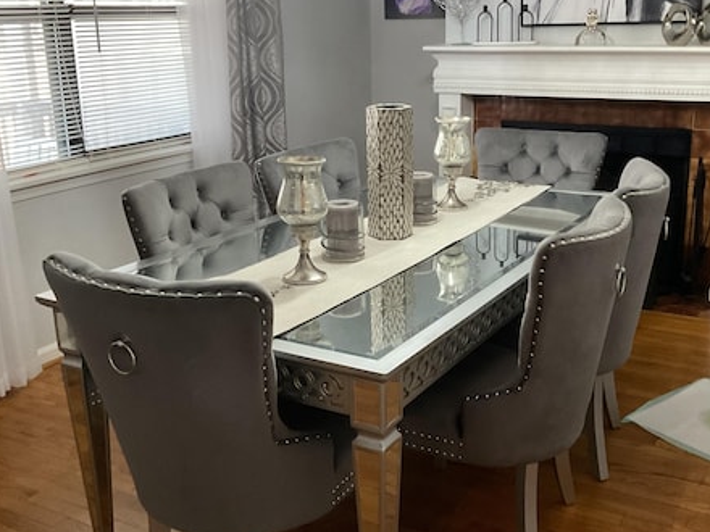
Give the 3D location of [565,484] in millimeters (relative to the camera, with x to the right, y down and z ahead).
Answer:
(610, 632, 2464)

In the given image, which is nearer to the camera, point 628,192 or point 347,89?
point 628,192

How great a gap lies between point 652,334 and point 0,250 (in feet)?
8.88

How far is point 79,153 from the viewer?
12.2 ft

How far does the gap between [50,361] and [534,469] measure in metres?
2.31

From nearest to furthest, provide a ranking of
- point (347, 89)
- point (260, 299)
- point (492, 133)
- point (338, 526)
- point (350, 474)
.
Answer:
point (260, 299) < point (350, 474) < point (338, 526) < point (492, 133) < point (347, 89)

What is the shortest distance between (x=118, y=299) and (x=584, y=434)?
6.10ft

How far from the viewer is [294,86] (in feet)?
16.0

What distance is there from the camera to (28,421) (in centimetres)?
314

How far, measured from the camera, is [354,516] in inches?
97.9

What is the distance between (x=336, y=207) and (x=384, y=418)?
80 cm

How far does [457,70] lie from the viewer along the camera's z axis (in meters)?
4.44

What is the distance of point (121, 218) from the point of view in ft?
12.9

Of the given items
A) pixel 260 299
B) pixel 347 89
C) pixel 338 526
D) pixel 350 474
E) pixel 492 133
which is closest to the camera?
pixel 260 299

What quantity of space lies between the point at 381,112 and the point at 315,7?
2.77 m

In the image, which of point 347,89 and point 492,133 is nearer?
point 492,133

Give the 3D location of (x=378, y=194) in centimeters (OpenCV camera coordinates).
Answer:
(7, -21, 249)

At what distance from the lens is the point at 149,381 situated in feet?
5.37

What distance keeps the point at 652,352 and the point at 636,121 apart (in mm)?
1242

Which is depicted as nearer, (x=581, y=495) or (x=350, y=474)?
(x=350, y=474)

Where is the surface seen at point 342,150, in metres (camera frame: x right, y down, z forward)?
(-0.05, -0.47, 3.46)

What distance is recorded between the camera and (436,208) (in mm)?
2828

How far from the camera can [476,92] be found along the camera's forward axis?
442 centimetres
